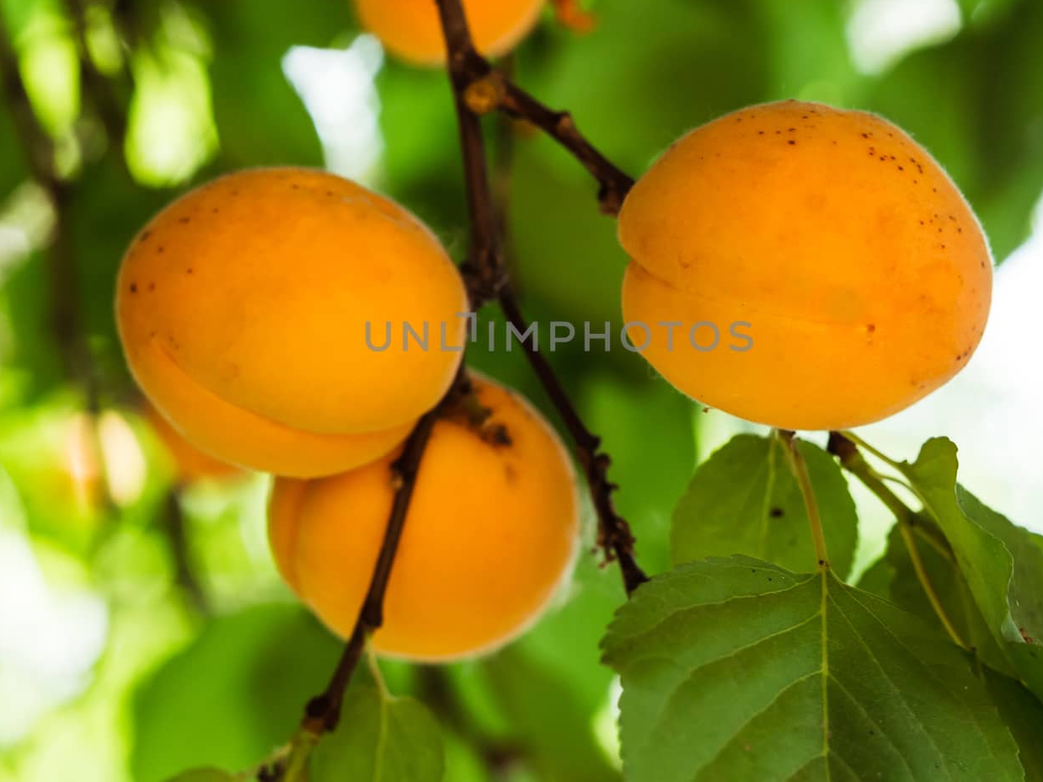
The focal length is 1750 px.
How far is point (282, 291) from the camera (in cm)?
22.0
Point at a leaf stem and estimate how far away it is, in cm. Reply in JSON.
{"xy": [807, 495], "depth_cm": 23.3}
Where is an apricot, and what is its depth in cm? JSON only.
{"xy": [804, 266], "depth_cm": 20.8}
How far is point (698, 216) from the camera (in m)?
0.214
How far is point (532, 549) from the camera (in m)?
0.252
